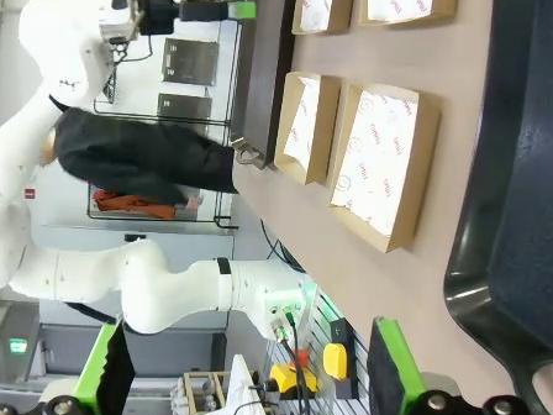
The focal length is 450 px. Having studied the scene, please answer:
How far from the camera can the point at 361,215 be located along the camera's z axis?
0.464 metres

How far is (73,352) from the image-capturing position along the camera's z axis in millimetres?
4198

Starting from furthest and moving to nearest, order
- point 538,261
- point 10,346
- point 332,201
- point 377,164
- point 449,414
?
1. point 10,346
2. point 332,201
3. point 377,164
4. point 538,261
5. point 449,414

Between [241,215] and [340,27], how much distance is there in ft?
12.147

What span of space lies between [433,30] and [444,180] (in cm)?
14.0

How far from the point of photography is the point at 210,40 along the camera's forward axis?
4.042m

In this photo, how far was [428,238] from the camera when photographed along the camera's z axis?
0.380 metres

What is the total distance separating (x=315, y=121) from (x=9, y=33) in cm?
429.2

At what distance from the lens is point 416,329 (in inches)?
15.13

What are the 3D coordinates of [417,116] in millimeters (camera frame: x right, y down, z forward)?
(122, -77, 366)

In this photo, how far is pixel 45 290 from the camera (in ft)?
2.514

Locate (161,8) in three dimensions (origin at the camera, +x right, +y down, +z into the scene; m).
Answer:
(-0.154, -0.274, 0.555)

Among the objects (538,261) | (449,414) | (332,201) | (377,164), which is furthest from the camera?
(332,201)

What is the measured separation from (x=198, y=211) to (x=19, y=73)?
7.372ft

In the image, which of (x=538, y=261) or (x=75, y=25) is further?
(x=75, y=25)

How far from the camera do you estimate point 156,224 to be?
4181 mm

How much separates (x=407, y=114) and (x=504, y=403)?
329mm

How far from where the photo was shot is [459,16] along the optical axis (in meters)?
0.338

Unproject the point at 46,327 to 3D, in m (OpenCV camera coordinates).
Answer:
(-2.398, 1.277, 4.141)

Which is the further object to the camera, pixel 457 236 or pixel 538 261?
pixel 457 236

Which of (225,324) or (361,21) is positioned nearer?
(361,21)

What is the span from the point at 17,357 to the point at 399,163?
180.12 inches

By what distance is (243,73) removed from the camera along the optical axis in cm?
100.2
